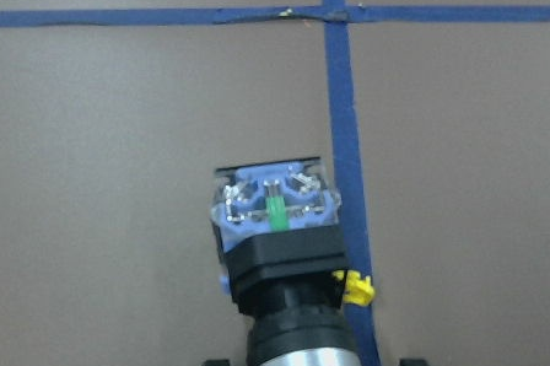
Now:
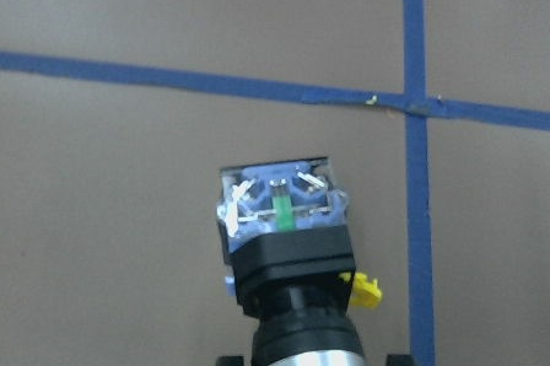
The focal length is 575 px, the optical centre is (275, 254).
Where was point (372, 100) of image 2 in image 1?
[287, 11]
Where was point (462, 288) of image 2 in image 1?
[396, 173]
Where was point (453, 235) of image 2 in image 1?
[383, 124]
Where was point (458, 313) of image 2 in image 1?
[394, 198]
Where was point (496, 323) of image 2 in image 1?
[439, 205]
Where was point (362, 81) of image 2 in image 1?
out of view
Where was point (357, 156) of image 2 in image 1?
[274, 63]
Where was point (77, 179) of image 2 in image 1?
out of view
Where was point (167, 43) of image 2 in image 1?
out of view
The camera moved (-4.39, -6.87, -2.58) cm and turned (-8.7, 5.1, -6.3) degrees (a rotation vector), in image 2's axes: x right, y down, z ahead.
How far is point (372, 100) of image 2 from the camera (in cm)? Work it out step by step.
Match in image 1: (287, 11)
Lens distortion: small
With the camera's turn undone = (287, 11) rotated by (8.7, -5.1, 6.3) degrees = (269, -100)
Disparity in y = -100 − 100 = -200 px
Pixels from centre = -100 − 254 = -354 px
Depth = (focal length × move down − pixels from centre × move ahead) / disparity = (575 × (-6.87) − (-354) × (-2.58)) / (-200) = (-3950.25 − 913.32) / (-200) = -4863.57 / (-200) = 24.3 cm
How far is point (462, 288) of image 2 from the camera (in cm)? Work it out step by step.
Match in image 1: (396, 173)
Lens distortion: small
With the camera's turn undone = (396, 173) rotated by (8.7, -5.1, 6.3) degrees = (359, 95)
Disparity in y = 95 − 288 = -193 px
Pixels from centre = 95 − 254 = -159 px
Depth = (focal length × move down − pixels from centre × move ahead) / disparity = (575 × (-6.87) − (-159) × (-2.58)) / (-193) = (-3950.25 − 410.22) / (-193) = -4360.47 / (-193) = 22.6 cm
